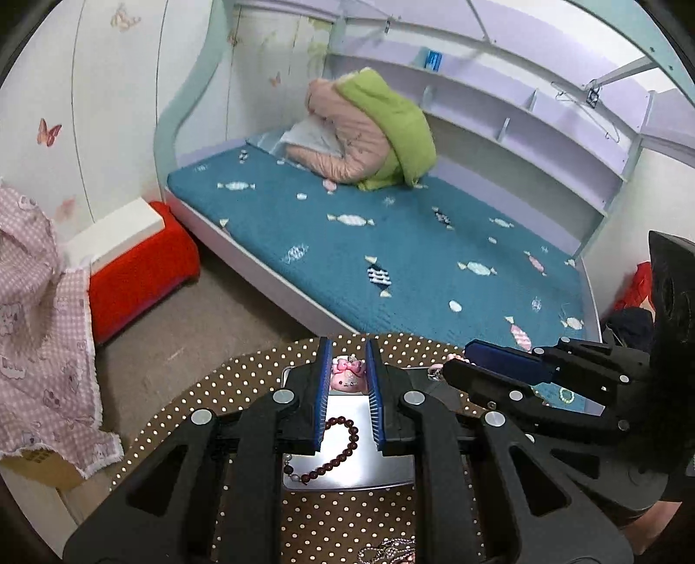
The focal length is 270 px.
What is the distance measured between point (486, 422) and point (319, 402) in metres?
0.052

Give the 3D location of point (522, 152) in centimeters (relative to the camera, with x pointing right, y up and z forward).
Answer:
(91.5, 66.1, 105.8)

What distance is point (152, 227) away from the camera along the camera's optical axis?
31.85 inches

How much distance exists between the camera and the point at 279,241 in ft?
2.655

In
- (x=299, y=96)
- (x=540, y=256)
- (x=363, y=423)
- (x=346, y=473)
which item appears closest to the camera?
(x=346, y=473)

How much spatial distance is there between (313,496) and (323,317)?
1.808 ft

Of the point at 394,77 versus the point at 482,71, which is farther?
the point at 394,77

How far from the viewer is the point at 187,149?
3.320ft

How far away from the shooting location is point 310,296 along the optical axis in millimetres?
716

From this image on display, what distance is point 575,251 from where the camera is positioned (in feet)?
3.734

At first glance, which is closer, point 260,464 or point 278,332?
point 260,464

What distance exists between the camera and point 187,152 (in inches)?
40.12

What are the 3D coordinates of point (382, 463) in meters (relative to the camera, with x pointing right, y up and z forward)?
(0.032, -0.167, 0.198)

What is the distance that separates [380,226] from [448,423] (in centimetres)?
93.8

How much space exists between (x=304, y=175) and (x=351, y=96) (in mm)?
427

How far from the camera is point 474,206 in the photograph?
4.249 feet

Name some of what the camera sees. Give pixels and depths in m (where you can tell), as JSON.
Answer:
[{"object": "silvery chain", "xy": [387, 551]}, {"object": "teal cover", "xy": [391, 243], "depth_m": 0.908}, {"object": "silver tray", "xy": [348, 412], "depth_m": 0.229}, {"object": "bow", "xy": [343, 364]}, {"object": "white lid", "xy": [119, 227]}, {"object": "brown polka-dot table", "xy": [243, 382], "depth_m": 0.232}]

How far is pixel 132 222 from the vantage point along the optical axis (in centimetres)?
79.0
